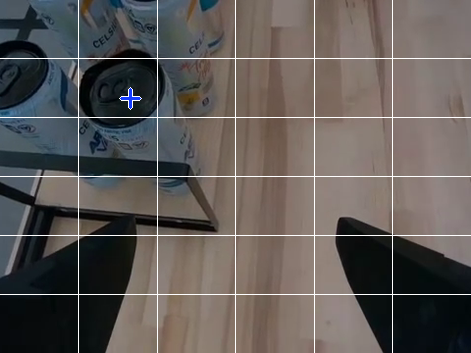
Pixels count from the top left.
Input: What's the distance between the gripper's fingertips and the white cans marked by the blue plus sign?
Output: 0.119 m
